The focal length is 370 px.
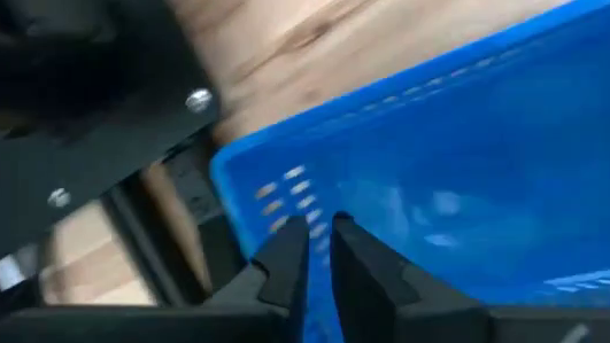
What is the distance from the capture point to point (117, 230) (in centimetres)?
19.5

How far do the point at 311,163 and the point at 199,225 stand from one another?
0.059 m

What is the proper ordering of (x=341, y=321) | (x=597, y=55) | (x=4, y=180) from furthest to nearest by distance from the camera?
(x=4, y=180) > (x=597, y=55) > (x=341, y=321)

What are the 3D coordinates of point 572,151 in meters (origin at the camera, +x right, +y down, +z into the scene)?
(0.101, -0.007, 0.144)

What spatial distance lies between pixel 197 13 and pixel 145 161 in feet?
0.241

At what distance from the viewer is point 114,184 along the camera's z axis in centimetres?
18.2

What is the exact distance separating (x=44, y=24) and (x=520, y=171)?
0.185m

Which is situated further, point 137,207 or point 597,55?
point 137,207

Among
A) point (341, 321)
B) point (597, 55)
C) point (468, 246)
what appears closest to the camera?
point (341, 321)

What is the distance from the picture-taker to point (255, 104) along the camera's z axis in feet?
0.573

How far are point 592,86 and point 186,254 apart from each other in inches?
7.83

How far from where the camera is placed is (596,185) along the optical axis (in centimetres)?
14.5

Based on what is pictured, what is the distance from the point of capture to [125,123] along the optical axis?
0.168 m

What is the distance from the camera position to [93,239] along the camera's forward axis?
22.8cm

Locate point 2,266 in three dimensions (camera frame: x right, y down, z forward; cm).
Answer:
(-20.3, 6.4, 23.9)

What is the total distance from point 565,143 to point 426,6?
0.245 feet

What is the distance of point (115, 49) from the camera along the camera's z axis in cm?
15.4

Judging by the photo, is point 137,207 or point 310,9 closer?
point 310,9

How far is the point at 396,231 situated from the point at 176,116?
11.1cm

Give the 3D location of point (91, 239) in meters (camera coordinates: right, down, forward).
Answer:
(-0.136, 0.043, 0.229)

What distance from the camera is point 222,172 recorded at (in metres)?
0.114

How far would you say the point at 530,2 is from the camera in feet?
0.447

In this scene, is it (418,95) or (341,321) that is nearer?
(341,321)
